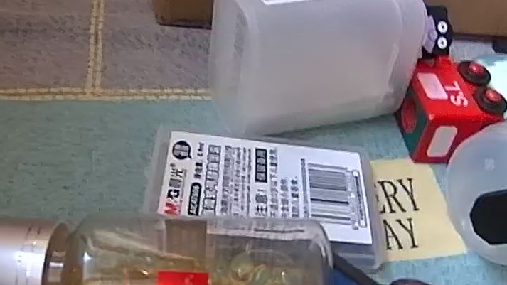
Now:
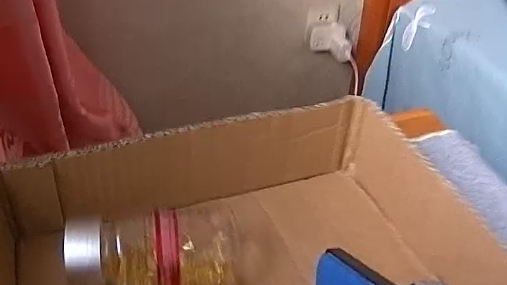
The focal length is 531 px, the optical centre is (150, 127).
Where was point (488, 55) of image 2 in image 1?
out of view
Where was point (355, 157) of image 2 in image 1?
out of view
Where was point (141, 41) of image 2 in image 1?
out of view
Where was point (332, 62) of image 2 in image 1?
out of view
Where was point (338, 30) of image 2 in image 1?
out of view
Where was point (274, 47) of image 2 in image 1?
out of view
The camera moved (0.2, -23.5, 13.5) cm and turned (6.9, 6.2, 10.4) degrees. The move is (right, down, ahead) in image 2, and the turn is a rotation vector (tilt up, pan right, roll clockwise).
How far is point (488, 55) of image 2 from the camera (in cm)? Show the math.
In image 1: out of view, so can't triangulate
Estimated depth ≈ 75.5 cm
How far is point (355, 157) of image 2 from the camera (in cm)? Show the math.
In image 1: out of view, so can't triangulate
Estimated depth ≈ 35.3 cm
